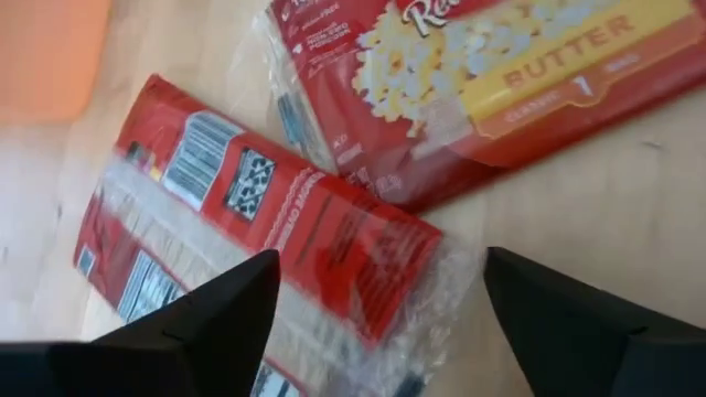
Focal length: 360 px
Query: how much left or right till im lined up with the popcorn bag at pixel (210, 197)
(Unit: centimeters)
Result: 6.5cm to the left.
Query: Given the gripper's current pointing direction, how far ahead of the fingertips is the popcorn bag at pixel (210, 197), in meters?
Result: 0.031m.
